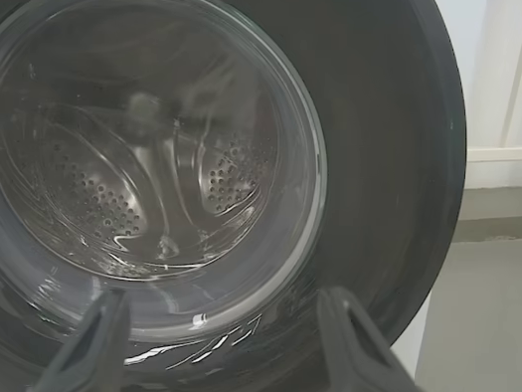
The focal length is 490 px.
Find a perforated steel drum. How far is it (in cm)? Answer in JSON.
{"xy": [123, 174], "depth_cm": 46.5}
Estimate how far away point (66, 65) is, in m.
0.40
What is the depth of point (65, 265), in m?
0.48
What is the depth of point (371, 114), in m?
0.38
